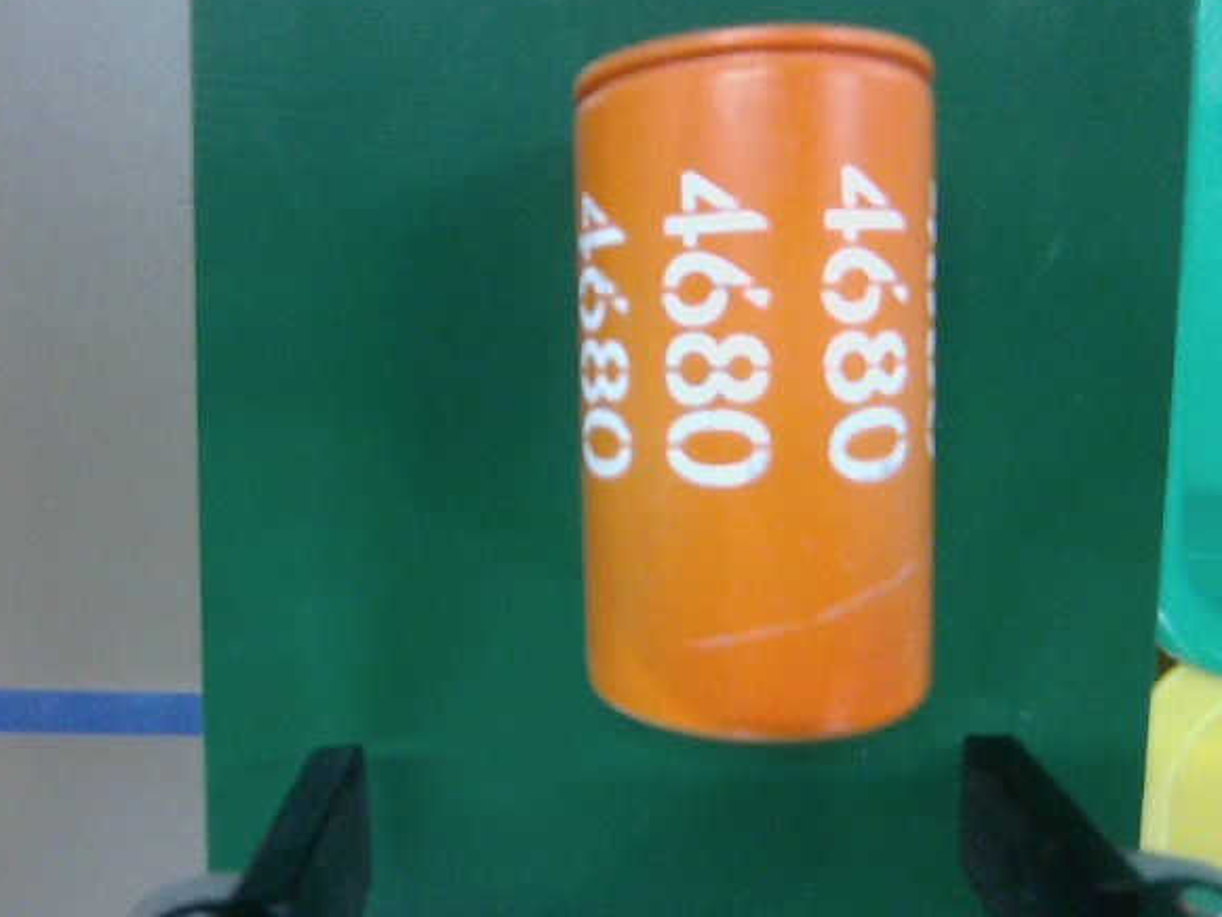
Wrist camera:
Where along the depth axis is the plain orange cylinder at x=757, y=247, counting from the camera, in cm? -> 10.9 cm.
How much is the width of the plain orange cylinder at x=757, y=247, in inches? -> 1.7 in.
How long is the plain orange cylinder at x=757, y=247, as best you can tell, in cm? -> 8.1 cm.
